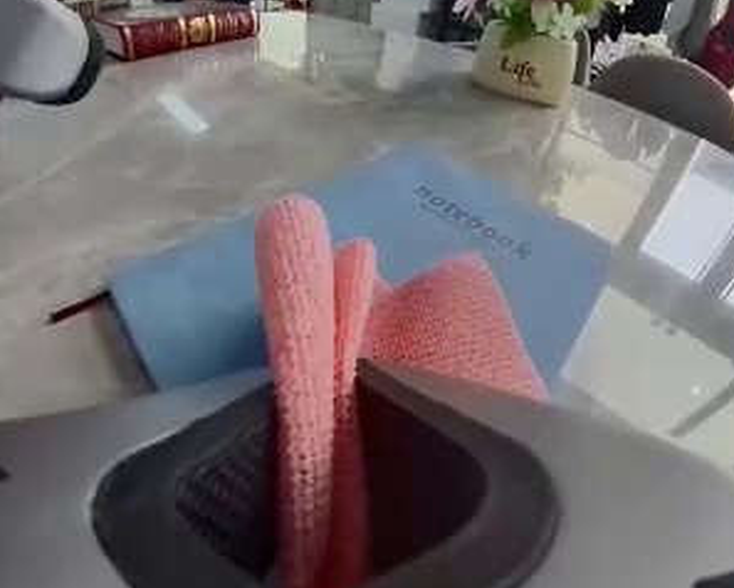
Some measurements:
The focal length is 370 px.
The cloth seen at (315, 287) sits 9.5 cm from the camera.
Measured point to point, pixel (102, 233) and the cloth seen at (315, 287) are 14.3 cm apart.
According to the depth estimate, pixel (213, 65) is 35.2 cm from the camera.
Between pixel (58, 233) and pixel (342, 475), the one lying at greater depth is pixel (58, 233).
